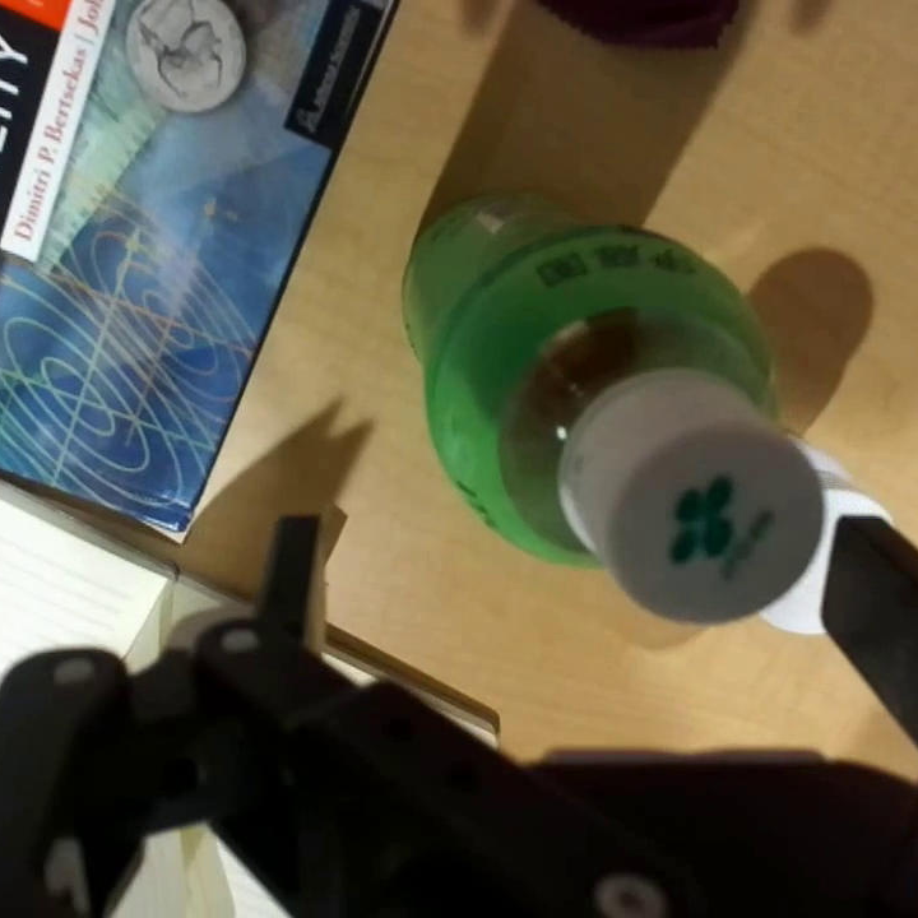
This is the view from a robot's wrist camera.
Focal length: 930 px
A person stands in front of the camera, facing it. Which of their hands, right or left, is nearer to the bottle near (619, 457)? left
If this photo were printed as a transparency, would the cap near (691, 505) appear on the right or left when viewed face-up? right
